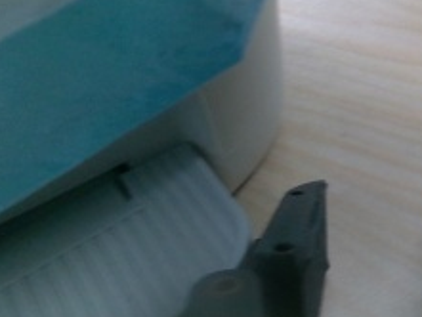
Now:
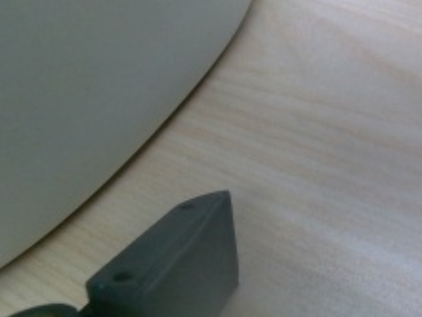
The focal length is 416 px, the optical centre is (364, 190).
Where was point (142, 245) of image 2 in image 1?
on the gripper
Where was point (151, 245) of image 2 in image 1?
on the gripper
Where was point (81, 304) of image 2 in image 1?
on the gripper
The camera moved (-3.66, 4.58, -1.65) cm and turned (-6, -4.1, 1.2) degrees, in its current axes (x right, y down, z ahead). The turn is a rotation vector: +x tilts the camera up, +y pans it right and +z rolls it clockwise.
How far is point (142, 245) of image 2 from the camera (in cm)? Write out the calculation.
In image 1: it moves with the camera, so can't triangulate
Depth by eye: about 7.1 cm
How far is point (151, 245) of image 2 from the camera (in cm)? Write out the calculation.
In image 1: it moves with the camera, so can't triangulate
Depth by eye: about 7.1 cm
